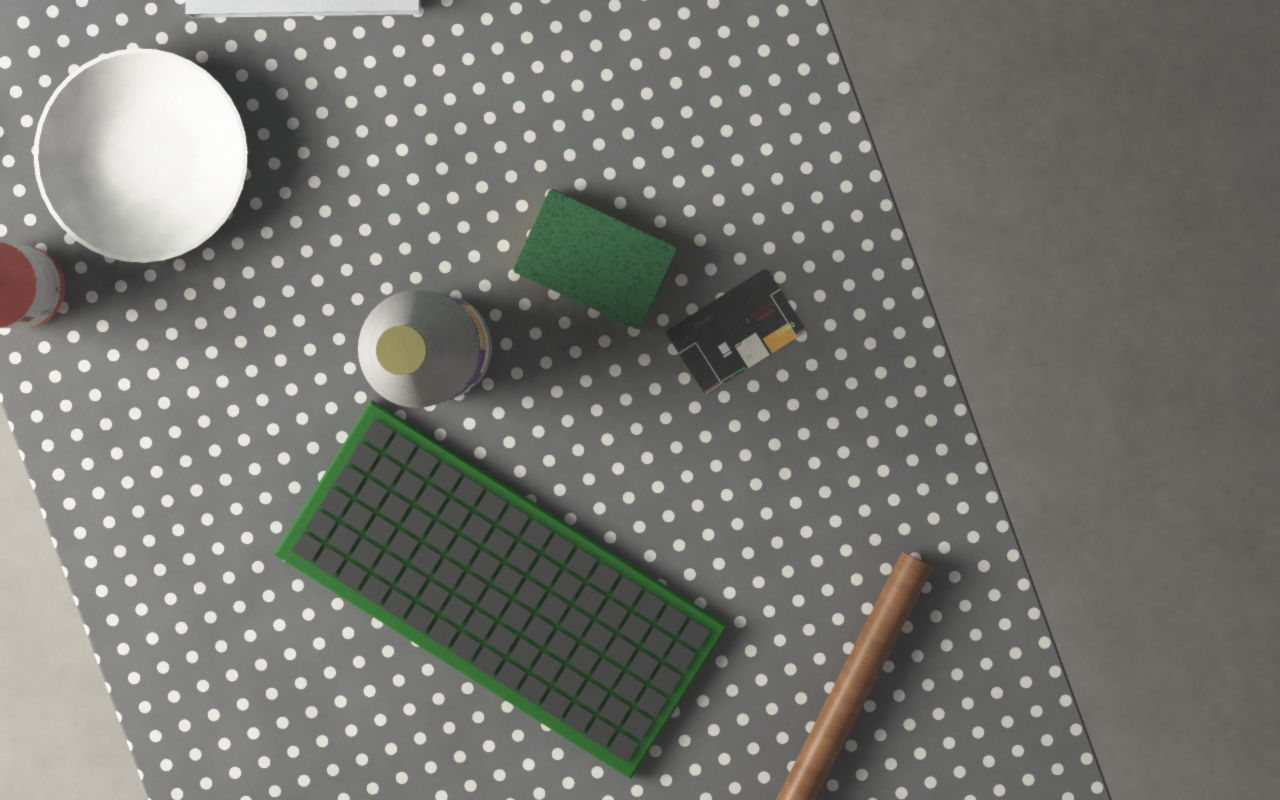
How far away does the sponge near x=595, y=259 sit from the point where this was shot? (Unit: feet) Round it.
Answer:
6
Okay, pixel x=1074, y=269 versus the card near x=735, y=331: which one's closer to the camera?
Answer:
card near x=735, y=331
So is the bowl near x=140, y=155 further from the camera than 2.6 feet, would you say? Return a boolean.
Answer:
True
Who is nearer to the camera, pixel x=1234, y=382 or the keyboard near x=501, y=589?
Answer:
keyboard near x=501, y=589
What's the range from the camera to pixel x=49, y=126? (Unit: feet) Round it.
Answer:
6
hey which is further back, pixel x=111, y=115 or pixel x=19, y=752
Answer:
pixel x=19, y=752
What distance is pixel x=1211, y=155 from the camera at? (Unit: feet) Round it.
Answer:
8
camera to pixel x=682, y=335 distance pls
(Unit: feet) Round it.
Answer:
6
